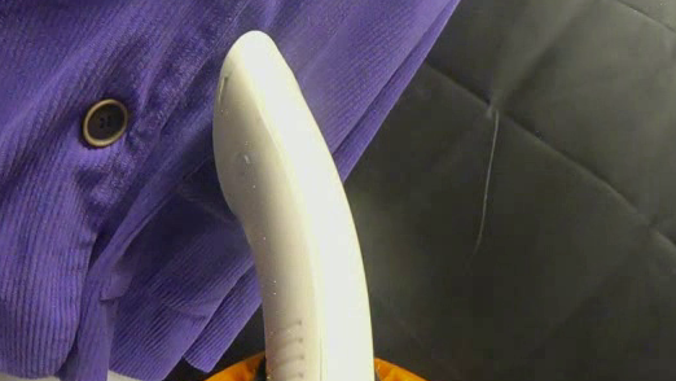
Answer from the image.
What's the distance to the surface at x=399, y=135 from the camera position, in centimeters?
I'd say 62.0cm.
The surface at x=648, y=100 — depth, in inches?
Maybe 18.5in.
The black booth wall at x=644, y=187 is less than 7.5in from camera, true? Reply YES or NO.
NO
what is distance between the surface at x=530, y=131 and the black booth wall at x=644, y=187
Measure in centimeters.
Roughly 18.4cm in a straight line.
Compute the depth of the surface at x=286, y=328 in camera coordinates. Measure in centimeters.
That's 10.6cm.
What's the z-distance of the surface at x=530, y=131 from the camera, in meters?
Estimated at 0.538m.
